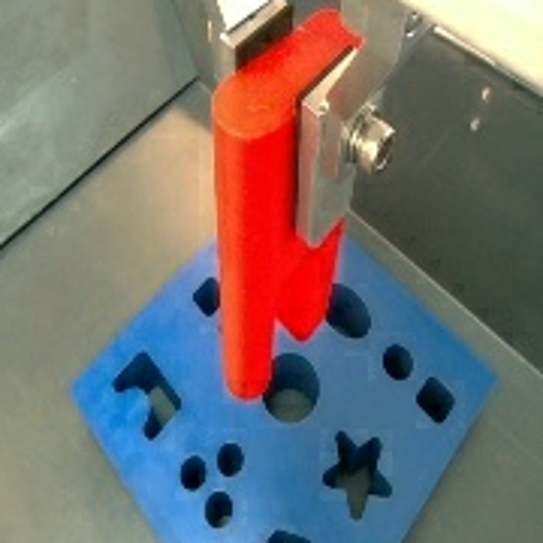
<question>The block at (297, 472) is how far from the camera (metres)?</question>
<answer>0.320 m</answer>
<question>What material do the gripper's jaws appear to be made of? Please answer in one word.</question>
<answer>Metal</answer>
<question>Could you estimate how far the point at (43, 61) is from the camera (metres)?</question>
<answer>0.468 m</answer>
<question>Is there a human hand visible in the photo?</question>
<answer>No, there is no human hand visible in the photo.</answer>
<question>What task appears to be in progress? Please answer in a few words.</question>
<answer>Inserting a peg into a matching hole</answer>
